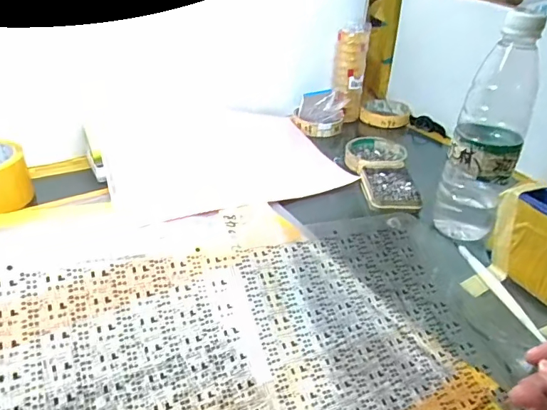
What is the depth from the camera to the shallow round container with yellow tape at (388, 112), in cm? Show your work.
Edge pixels: (360, 111), (409, 117)
Physical size parallel to the image plane ≈ 8.8 cm
Apparent size = √((409 - 360)² + (117 - 111)²) = 49 px
Focal length ≈ 460 px
Distance = focal length · physical size / apparent size = 460 · 8.8 / 49 = 82.6 cm
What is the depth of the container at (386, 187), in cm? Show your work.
Edge pixels: (362, 189), (418, 189)
Physical size parallel to the image plane ≈ 7.1 cm
Apparent size = 418 - 362 = 56 px
Distance = focal length · physical size / apparent size = 460 · 7.1 / 56 = 58.3 cm
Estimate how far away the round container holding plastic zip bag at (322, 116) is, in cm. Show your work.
Edge pixels: (291, 116), (344, 115)
Physical size parallel to the image plane ≈ 8.5 cm
Apparent size = √((344 - 291)² + (116 - 115)²) = 53 px
Distance = focal length · physical size / apparent size = 460 · 8.5 / 53 = 73.8 cm
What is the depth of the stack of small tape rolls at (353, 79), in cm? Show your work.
Edge pixels: (357, 23), (344, 122)
Physical size parallel to the image plane ≈ 16.7 cm
Apparent size = √((357 - 344)² + (122 - 23)²) = 100 px
Distance = focal length · physical size / apparent size = 460 · 16.7 / 100 = 76.8 cm
